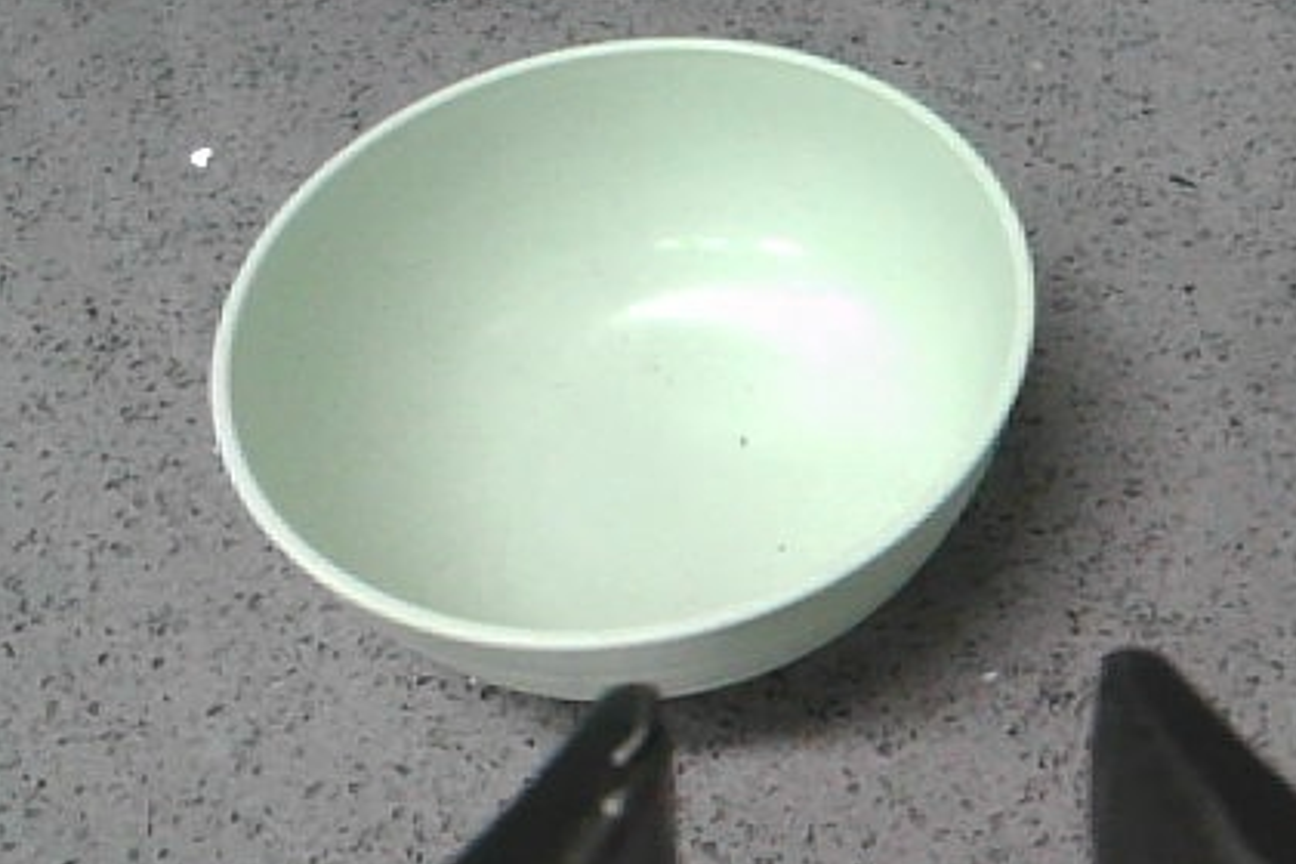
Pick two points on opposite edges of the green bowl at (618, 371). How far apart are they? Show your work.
Actual size ≈ 13.0 cm
Opposite edges: (214, 368), (1022, 368)
Apparent size = 1022 − 214 = 808 px
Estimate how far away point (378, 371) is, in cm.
28.8
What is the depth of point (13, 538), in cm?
29.8
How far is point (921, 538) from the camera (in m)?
0.23
